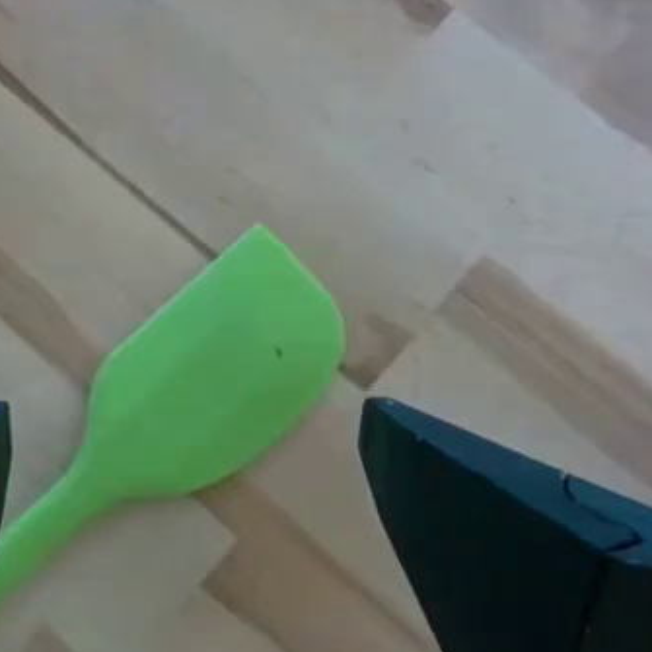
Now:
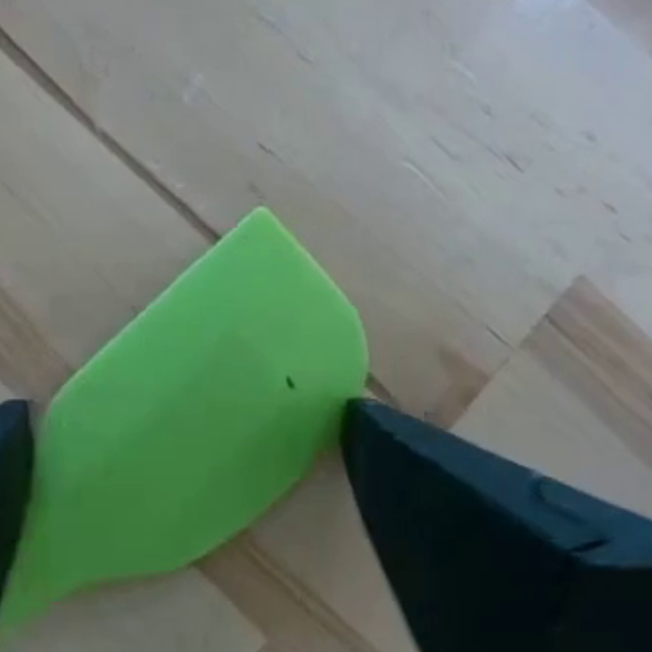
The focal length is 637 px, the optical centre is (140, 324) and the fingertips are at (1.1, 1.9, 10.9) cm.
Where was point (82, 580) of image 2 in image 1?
[118, 494]
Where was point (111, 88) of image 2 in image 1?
[113, 131]
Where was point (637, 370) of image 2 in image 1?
[531, 326]
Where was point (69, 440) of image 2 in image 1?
[106, 399]
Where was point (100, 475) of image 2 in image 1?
[133, 421]
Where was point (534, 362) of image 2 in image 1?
[449, 324]
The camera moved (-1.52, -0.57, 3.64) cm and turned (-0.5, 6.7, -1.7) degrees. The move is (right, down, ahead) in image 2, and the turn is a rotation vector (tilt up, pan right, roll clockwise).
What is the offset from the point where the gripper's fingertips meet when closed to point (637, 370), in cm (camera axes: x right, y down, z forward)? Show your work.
In image 1: (531, 326)
Lens distortion: small
With the camera's turn undone = (531, 326) rotated by (0.5, -6.7, 1.7) degrees = (435, 330)
Parallax in x = 435 - 637 = -202 px
Pixels from centre = 435 - 140 = 295 px
Depth = (focal length × move right - pixels from centre × move ahead) / parallax = (637 × (-1.52) - 295 × 3.64) / (-202) = (-968.24 - 1073.8) / (-202) = -2042.04 / (-202) = 10.1 cm
Right of the camera = (x - centre x) × depth / focal length = (637 - 140) × 10.1 / 637 = 7.9 cm
Down from the camera = (y - centre y) × depth / focal length = (370 - 324) × 10.1 / 637 = 0.7 cm
Offset = (right, down, depth) - fingertips = (7.9, 0.7, 10.1) - (1.1, 1.9, 10.9) = (6.8, -1.2, -0.8) cm
Between the fingers? no
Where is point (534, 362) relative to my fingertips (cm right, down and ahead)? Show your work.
In image 1: (449, 324)
Lens distortion: small
With the camera's turn undone = (449, 324) rotated by (0.5, -6.7, 1.7) degrees = (362, 326)
Parallax in x = 362 - 534 = -172 px
Pixels from centre = 362 - 140 = 222 px
Depth = (focal length × move right - pixels from centre × move ahead) / parallax = (637 × (-1.52) - 222 × 3.64) / (-172) = (-968.24 - 808.08) / (-172) = -1776.32 / (-172) = 10.3 cm
Right of the camera = (x - centre x) × depth / focal length = (534 - 140) × 10.3 / 637 = 6.4 cm
Down from the camera = (y - centre y) × depth / focal length = (362 - 324) × 10.3 / 637 = 0.6 cm
Offset = (right, down, depth) - fingertips = (6.4, 0.6, 10.3) - (1.1, 1.9, 10.9) = (5.3, -1.3, -0.6) cm
Between the fingers? no
